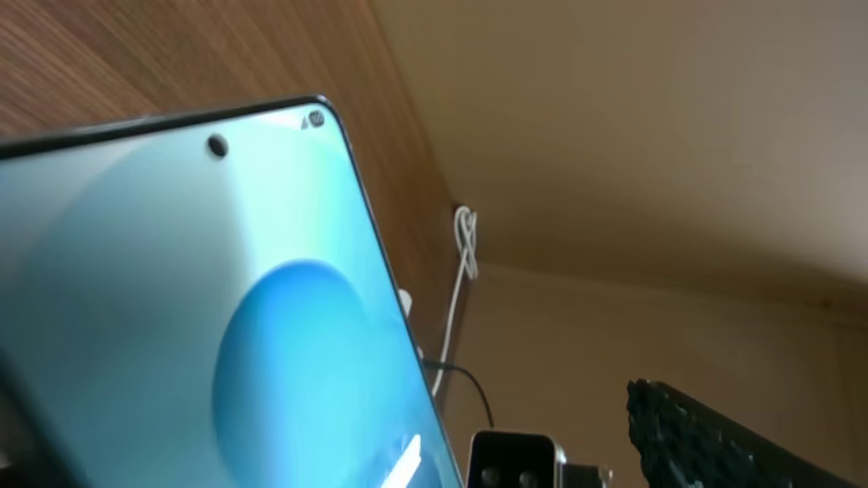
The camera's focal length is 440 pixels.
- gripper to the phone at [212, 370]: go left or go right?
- That's left.
